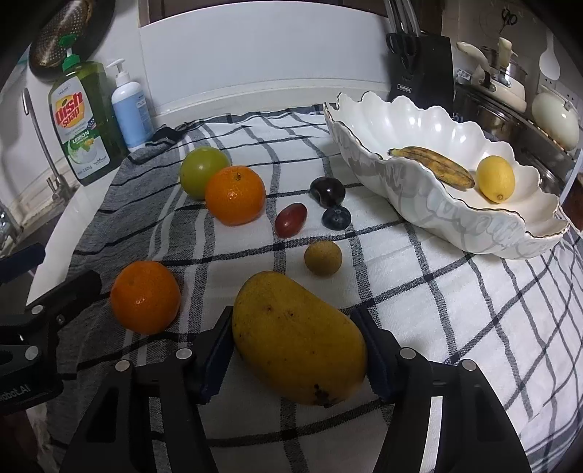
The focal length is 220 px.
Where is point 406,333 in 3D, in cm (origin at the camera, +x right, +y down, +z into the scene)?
(6.6, 4.9, 11.6)

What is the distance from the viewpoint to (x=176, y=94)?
307 mm

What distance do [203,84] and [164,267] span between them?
0.390 metres

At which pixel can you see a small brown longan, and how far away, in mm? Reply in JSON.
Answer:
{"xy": [323, 257], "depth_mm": 133}

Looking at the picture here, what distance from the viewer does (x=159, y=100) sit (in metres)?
0.300

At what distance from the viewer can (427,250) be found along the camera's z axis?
6.07 inches

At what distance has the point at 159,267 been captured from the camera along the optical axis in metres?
0.115

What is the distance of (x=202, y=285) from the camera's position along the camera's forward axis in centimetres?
13.8

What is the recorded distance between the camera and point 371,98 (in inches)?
9.35

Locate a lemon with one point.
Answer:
(495,178)

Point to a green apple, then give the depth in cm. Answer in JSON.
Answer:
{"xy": [202, 170], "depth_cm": 16.7}

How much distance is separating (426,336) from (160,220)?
22.9cm

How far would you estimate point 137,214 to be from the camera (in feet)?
0.618

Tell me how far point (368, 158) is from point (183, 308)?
152mm

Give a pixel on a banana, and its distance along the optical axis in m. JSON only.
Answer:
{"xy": [433, 166], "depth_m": 0.196}

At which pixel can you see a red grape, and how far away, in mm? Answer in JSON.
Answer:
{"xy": [290, 220], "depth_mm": 157}

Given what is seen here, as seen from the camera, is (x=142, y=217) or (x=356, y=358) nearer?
(x=356, y=358)

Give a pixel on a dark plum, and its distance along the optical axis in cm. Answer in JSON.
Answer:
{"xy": [328, 191], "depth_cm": 17.3}

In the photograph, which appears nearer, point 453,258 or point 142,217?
point 453,258

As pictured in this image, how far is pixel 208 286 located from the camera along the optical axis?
0.138 meters

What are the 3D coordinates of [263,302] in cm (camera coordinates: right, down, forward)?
(-1.4, 2.3, 9.9)

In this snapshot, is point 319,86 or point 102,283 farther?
point 319,86

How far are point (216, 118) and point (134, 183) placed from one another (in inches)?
7.85
